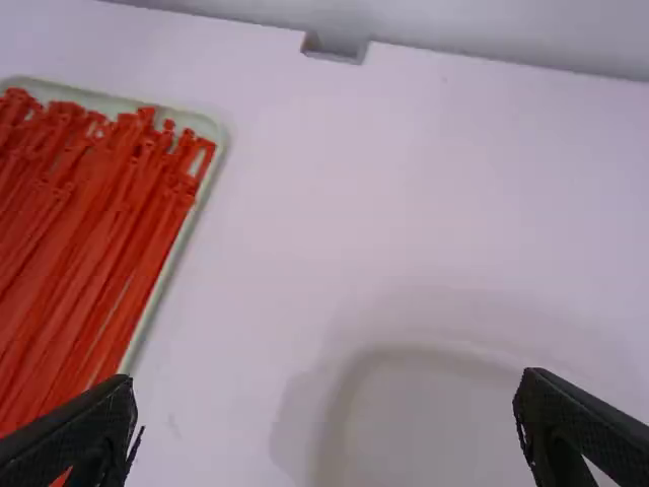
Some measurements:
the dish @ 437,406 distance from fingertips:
21 centimetres
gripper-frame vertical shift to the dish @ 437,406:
down by 14 centimetres
